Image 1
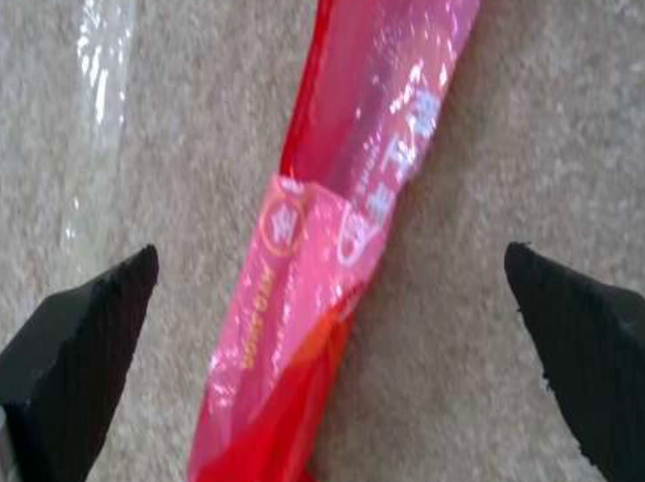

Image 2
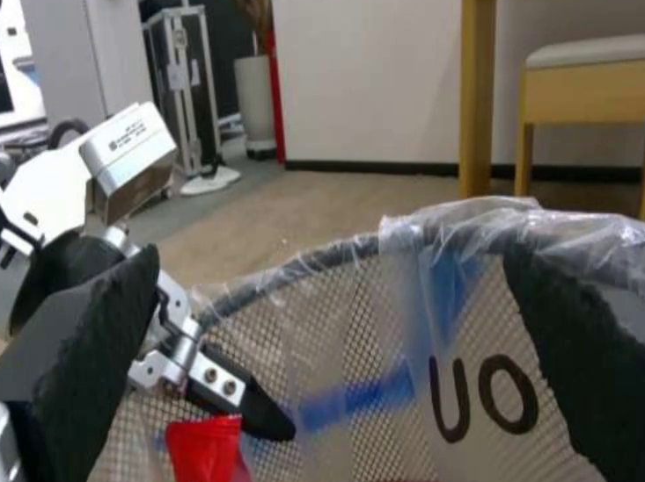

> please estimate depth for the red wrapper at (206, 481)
0.193 meters
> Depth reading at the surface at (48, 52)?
2.019 meters
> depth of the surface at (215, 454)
0.190 meters
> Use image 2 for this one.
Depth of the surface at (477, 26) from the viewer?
1.453 meters
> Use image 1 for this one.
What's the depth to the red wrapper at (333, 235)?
0.148 meters
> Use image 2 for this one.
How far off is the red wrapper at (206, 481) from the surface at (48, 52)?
2.358 meters
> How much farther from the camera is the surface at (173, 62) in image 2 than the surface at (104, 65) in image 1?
2.148 meters
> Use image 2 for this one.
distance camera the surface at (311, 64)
2.192 meters
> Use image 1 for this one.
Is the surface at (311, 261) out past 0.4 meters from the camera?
no
